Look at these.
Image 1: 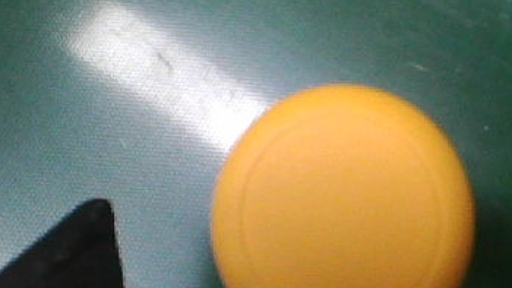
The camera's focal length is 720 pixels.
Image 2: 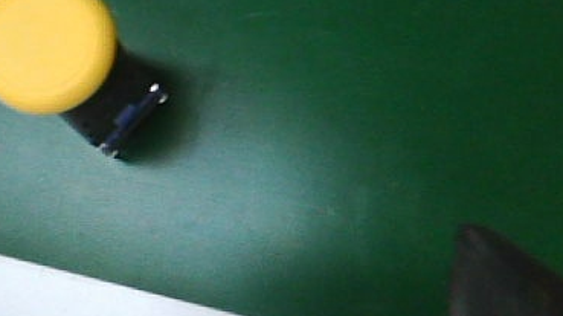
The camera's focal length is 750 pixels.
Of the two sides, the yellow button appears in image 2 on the left.
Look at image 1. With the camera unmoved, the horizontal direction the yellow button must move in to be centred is left.
